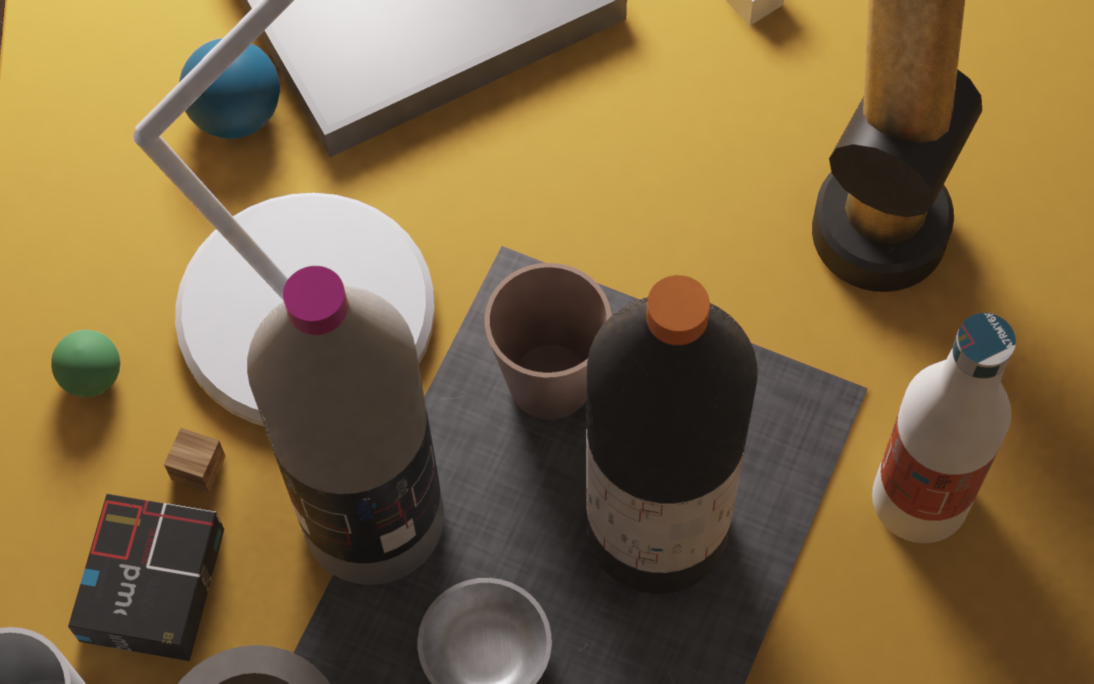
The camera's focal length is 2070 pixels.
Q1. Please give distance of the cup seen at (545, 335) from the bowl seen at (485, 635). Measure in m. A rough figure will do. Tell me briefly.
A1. Roughly 0.2 meters in a straight line.

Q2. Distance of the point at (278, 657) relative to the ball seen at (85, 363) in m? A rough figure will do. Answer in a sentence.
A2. I get 0.2 meters.

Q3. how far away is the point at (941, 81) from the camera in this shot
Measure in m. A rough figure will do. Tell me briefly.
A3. 1.2 meters, roughly.

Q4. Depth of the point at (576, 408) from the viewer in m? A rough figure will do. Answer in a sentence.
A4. It's roughly 1.3 meters from the lens.

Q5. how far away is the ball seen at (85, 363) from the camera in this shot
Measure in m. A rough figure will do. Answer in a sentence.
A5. Its depth is about 1.3 meters.

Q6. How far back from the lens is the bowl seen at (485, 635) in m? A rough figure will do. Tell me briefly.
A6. About 1.2 meters.

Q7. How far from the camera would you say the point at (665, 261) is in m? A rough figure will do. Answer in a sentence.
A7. It's roughly 1.4 meters from the lens.

